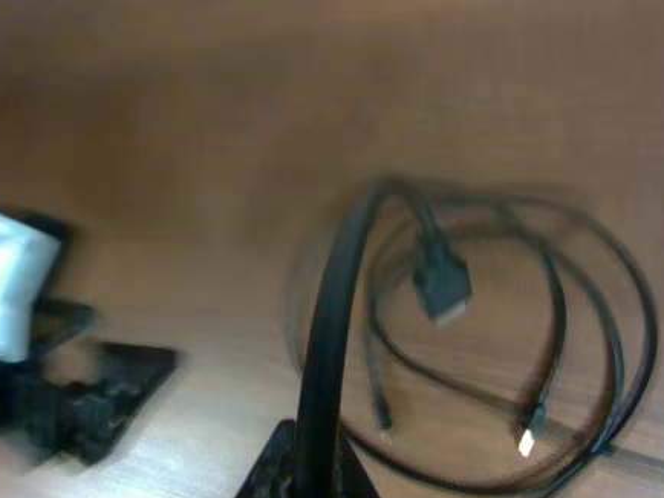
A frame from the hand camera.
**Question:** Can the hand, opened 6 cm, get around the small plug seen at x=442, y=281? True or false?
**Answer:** True

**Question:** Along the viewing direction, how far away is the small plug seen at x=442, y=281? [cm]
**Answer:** I'd say 34 cm.

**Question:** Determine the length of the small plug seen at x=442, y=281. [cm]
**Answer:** 5 cm or so.

